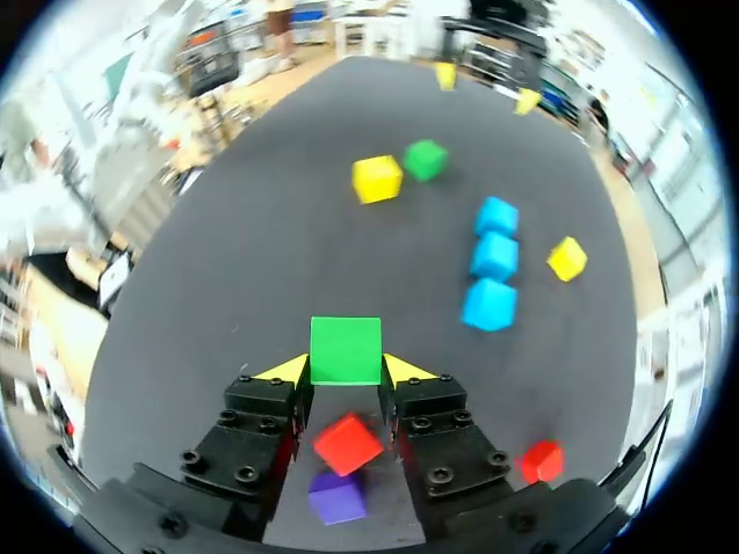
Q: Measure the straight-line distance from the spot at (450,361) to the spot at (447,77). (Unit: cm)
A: 29.9 cm
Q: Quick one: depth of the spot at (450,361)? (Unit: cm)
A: 17.6 cm
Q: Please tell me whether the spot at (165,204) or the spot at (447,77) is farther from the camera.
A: the spot at (165,204)
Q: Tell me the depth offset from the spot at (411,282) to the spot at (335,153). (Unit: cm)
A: 5.9 cm
